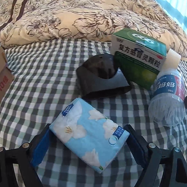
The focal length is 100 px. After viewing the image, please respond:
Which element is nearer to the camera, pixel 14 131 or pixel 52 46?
pixel 14 131

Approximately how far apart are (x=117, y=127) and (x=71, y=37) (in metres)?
0.264

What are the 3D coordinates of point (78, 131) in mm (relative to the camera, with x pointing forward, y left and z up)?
(90, 14, -36)

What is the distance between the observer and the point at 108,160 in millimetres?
75

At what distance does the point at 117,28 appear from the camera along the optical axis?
23.7cm

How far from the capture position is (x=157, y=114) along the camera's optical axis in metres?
0.115

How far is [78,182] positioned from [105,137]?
6.1cm

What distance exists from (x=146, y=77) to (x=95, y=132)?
0.405ft

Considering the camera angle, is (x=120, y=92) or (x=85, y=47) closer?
(x=120, y=92)

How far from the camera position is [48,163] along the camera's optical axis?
82 mm

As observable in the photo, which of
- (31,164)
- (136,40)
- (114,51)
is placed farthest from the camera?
(114,51)

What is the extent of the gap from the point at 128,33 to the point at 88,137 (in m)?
0.172

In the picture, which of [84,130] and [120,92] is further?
[120,92]

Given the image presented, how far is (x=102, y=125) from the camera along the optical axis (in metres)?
0.095

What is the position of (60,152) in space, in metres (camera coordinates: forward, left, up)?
(0.094, 0.038, -0.067)

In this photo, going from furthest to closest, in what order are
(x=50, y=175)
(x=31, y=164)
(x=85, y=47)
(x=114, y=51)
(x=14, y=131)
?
(x=85, y=47), (x=114, y=51), (x=14, y=131), (x=50, y=175), (x=31, y=164)

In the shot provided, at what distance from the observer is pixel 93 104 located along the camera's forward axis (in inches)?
5.51

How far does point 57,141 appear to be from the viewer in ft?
0.338

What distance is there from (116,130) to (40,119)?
0.097 meters

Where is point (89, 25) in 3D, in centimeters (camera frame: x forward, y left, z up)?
(23.2, 0.9, 19.2)

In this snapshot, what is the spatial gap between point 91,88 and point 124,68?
0.084 metres

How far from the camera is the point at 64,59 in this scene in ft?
0.661

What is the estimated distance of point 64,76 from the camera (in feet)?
0.561
